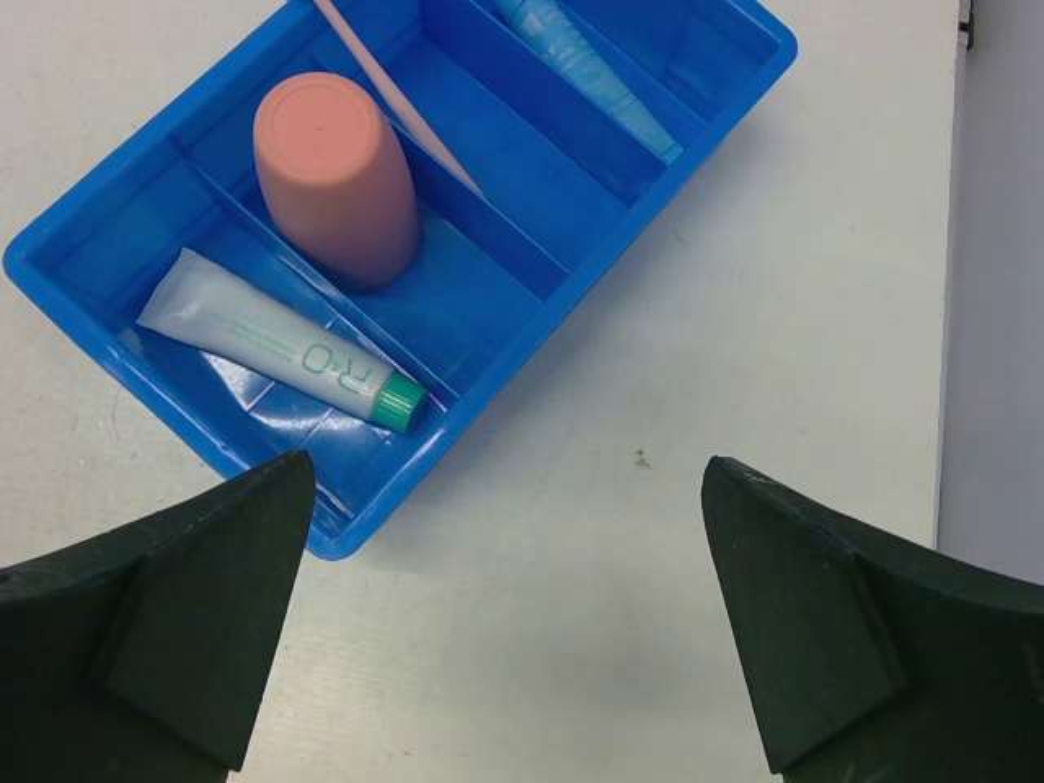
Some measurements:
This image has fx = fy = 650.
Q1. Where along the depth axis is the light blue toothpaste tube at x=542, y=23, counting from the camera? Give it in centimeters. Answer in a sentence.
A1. The distance between the lens and the light blue toothpaste tube at x=542, y=23 is 37.4 centimeters.

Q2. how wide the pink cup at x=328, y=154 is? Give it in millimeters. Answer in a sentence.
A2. In reality, the pink cup at x=328, y=154 is 64 millimeters wide.

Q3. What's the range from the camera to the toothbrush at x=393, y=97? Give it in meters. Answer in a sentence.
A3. The toothbrush at x=393, y=97 lies at roughly 0.323 meters from the camera.

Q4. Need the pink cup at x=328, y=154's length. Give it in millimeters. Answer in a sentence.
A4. From one end to the other, the pink cup at x=328, y=154 is roughly 114 millimeters.

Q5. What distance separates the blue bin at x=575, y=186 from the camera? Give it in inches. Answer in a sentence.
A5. The distance between the lens and the blue bin at x=575, y=186 is 15.3 inches.

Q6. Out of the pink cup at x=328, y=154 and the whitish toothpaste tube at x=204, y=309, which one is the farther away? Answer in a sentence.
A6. Measured from the camera, the farther of the pink cup at x=328, y=154 and the whitish toothpaste tube at x=204, y=309 is the whitish toothpaste tube.

